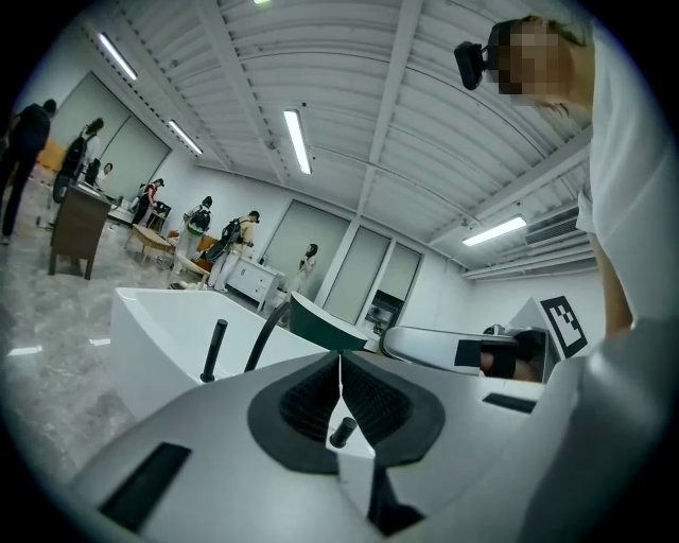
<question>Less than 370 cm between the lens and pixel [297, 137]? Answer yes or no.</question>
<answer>Yes</answer>
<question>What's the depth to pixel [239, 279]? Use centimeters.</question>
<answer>286.3 cm</answer>
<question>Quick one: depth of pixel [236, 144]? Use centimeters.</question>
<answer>265.7 cm</answer>
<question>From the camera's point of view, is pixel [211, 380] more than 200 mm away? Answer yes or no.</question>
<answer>Yes</answer>
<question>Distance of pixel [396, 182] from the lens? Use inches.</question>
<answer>91.0 in</answer>
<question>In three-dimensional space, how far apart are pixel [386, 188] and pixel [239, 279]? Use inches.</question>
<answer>127.8 in</answer>
